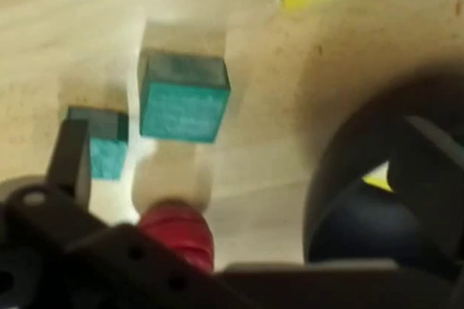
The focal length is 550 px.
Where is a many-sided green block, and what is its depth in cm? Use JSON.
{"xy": [107, 122], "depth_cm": 29.7}
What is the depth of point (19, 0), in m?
0.26
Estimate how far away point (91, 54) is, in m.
0.28
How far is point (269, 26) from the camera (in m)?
0.27
